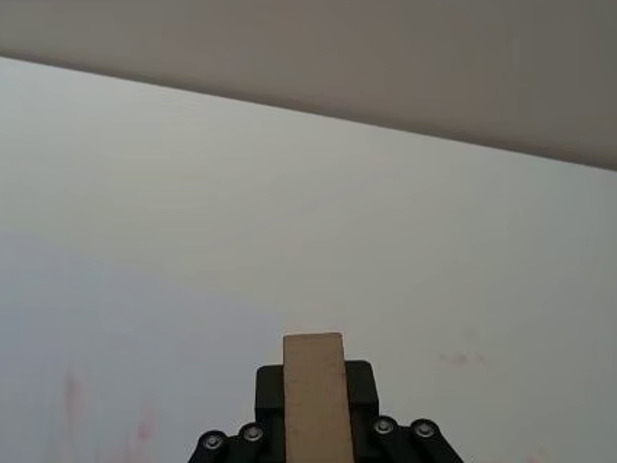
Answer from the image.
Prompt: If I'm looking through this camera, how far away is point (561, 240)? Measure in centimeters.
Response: 32.5 centimeters

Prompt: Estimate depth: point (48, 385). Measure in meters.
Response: 0.244 meters

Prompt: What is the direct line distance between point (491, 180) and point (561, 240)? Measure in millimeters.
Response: 59 millimeters

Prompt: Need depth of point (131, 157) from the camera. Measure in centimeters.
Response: 36.7 centimeters

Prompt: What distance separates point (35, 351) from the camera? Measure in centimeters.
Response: 25.6 centimeters

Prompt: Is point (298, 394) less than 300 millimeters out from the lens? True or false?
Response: True

